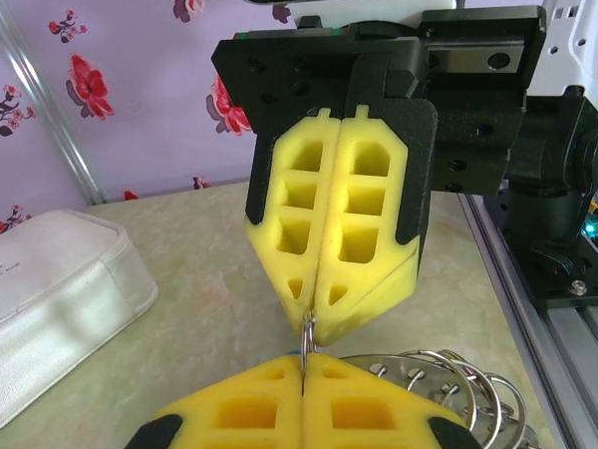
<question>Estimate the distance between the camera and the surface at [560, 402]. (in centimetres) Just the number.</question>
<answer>26.9</answer>
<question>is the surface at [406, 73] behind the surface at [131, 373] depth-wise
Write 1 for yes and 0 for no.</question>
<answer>0</answer>
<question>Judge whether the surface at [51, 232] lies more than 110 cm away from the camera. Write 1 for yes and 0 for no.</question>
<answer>0</answer>
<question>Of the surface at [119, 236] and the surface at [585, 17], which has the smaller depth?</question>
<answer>surface at [585, 17]</answer>
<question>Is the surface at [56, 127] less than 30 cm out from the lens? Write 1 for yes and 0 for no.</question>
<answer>0</answer>
